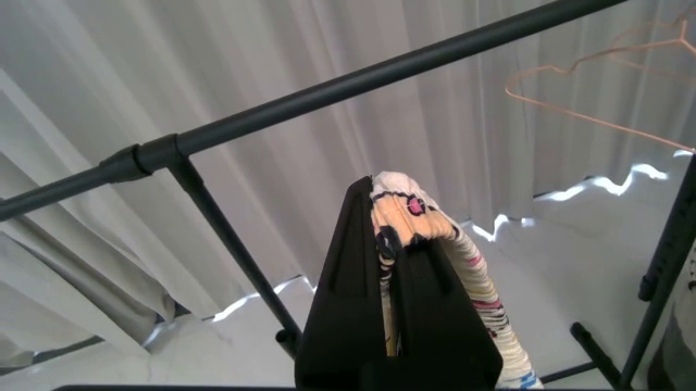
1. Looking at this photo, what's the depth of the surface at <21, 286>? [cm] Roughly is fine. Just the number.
132
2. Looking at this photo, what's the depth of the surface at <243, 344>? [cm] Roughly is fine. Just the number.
150
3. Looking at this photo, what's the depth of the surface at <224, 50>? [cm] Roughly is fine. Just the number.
101
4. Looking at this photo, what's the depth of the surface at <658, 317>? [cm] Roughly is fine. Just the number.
76
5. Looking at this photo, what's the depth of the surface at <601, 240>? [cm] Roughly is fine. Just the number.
140
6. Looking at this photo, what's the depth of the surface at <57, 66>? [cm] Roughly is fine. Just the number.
95
